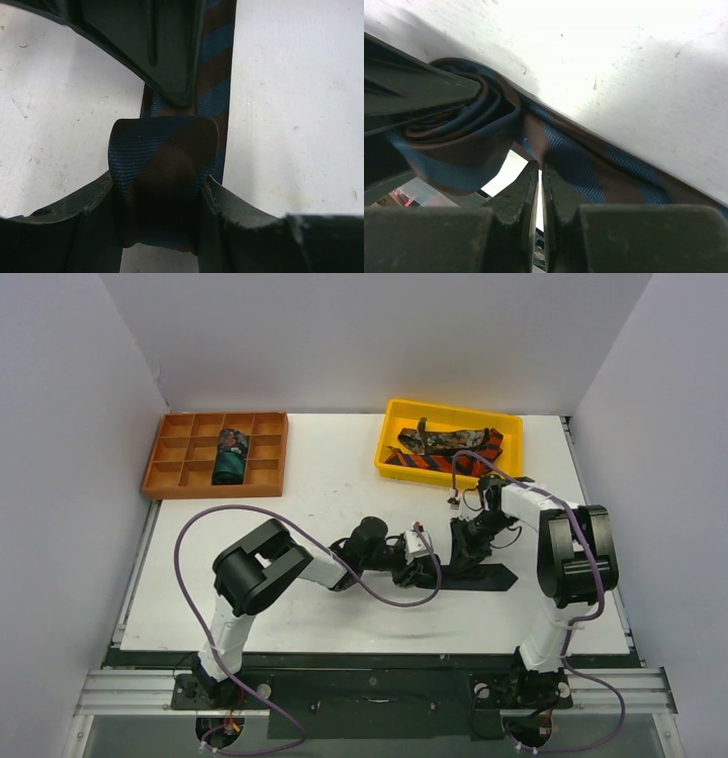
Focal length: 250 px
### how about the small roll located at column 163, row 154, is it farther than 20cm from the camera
No.

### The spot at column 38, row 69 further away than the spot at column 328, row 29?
No.

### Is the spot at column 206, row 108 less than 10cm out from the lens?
No.

